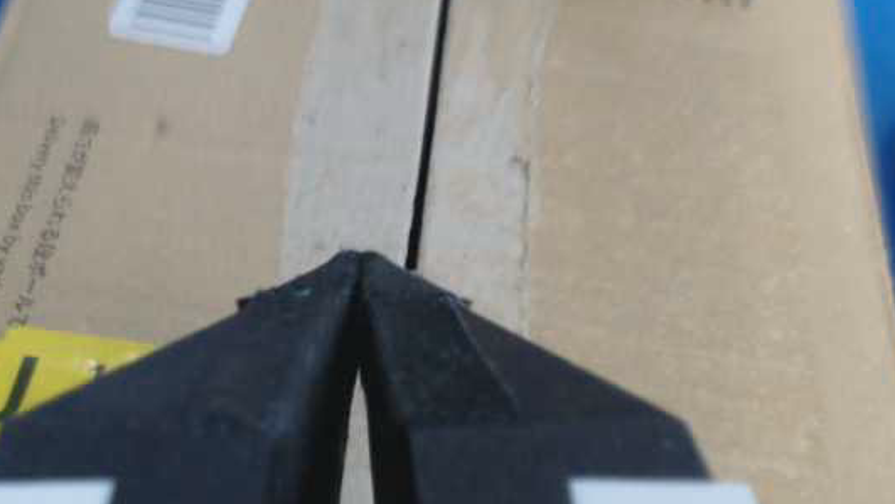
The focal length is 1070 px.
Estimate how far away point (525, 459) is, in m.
0.076
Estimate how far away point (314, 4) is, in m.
0.296
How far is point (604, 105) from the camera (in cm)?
28.3
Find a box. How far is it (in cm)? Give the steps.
Pixel: (651, 198)
Edges: (425, 225), (878, 225)
Size in the image = 878 − 425 = 453 px
True size ≈ 11.6 cm
Distance from the camera = focal length × true size / size in the image = 1070 × 11.6 / 453 = 27.4 cm
